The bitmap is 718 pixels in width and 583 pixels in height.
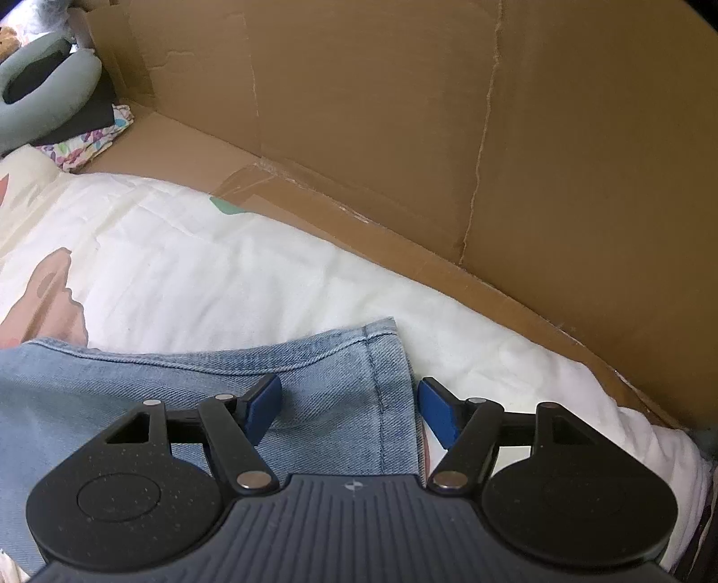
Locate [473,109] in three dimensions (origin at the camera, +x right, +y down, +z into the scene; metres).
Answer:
(0.054, -0.092, 0.128)

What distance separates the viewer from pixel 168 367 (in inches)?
5.43

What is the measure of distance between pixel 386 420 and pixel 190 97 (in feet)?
1.25

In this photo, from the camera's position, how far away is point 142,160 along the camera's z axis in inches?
11.73

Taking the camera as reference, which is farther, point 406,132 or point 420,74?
point 406,132

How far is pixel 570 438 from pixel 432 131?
152 mm

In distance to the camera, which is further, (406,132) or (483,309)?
(483,309)

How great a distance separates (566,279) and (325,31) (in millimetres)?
196

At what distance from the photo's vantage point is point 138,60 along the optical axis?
0.30m

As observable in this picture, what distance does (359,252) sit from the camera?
0.692 feet

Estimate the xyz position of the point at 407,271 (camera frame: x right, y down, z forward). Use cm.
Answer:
(3.2, -2.2, 20.4)

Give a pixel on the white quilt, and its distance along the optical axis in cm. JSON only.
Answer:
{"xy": [215, 278], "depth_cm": 18.7}

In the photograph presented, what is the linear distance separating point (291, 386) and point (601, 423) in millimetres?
159

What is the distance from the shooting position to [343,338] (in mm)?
160

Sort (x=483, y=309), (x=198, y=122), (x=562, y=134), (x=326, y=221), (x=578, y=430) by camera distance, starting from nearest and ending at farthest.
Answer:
1. (x=578, y=430)
2. (x=562, y=134)
3. (x=483, y=309)
4. (x=326, y=221)
5. (x=198, y=122)

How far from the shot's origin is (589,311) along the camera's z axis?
152 millimetres

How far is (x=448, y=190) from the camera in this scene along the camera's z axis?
0.569 feet

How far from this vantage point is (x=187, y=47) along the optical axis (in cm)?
22.8
